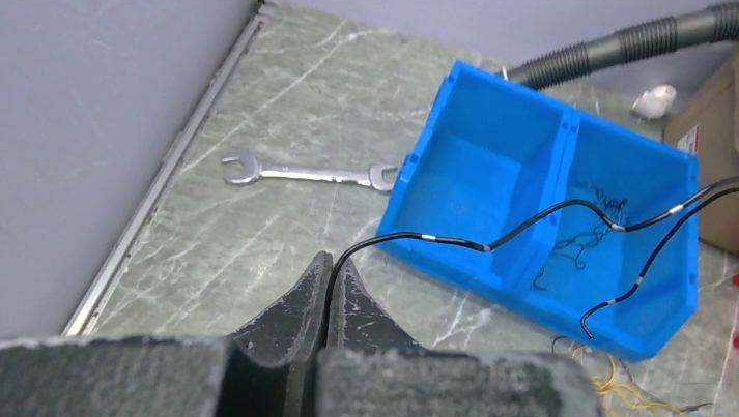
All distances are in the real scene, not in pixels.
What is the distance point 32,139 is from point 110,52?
0.118 m

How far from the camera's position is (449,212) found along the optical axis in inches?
22.19

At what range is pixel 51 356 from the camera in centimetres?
3.3

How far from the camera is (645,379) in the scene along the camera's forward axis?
0.496 meters

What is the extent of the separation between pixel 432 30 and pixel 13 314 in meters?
0.663

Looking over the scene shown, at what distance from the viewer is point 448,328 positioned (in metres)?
0.490

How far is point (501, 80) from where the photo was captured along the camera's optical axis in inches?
21.44

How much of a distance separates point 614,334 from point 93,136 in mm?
556

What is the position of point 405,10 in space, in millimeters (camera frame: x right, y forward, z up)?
(57, 709, 313)

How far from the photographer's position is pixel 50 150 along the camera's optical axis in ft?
1.231

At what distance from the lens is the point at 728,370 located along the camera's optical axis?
0.516m

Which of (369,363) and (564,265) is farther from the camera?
(564,265)

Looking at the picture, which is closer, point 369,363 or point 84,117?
point 369,363

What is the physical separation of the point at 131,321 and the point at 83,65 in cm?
24.8

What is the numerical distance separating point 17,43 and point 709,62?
0.845 meters

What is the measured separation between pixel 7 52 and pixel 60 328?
28.3 cm

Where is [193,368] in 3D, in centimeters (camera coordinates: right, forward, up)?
(-1.3, 3.2, -1.2)

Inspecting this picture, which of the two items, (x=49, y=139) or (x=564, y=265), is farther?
(x=564, y=265)

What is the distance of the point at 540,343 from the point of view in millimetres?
498

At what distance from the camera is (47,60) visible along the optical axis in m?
0.346

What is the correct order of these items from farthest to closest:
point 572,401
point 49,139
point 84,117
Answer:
1. point 84,117
2. point 49,139
3. point 572,401

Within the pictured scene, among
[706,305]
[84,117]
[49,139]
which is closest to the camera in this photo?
[49,139]

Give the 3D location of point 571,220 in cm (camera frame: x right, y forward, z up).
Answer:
(26.2, 58.6, -1.6)
